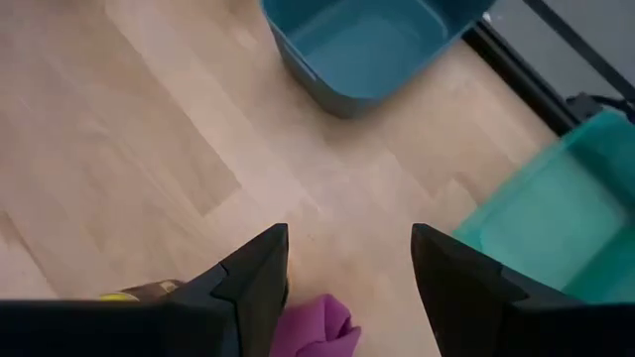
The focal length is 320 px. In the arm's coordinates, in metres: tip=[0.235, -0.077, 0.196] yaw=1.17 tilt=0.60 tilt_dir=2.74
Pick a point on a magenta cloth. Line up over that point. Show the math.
Magenta cloth: pixel (316, 332)
Where the gripper would land: (331, 249)
Gap right in the image ≈ -0.014 m
Gap up in the image ≈ -0.064 m
Image right, in the arm's axes = (cos(yaw), sin(yaw)) = (cos(1.17), sin(1.17)) = (0.390, 0.921)
Image up, in the arm's axes = (-sin(yaw), cos(yaw)) = (-0.921, 0.390)
Move = gap right * image right + gap up * image up = -0.014 * (0.390, 0.921) + (-0.064) * (-0.921, 0.390) = (0.053, -0.038) m
New position = tip + move = (0.235, -0.077) + (0.053, -0.038) = (0.288, -0.115) m
Distance to move = sqrt(0.053^2 + (-0.038)^2) = 0.065 m
Already lined up (within 0.02 m)? 0.065 >= 0.02, so no
